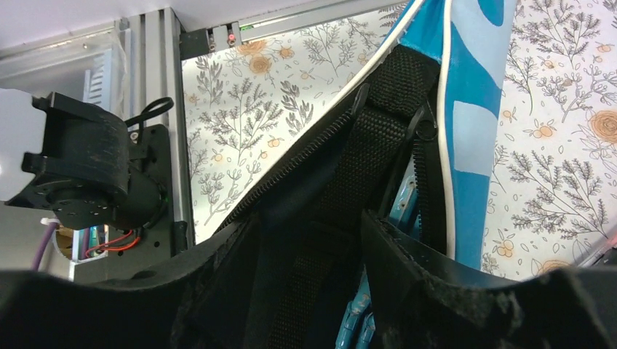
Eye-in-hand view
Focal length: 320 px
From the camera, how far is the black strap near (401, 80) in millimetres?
109 mm
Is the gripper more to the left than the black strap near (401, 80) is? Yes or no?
Yes
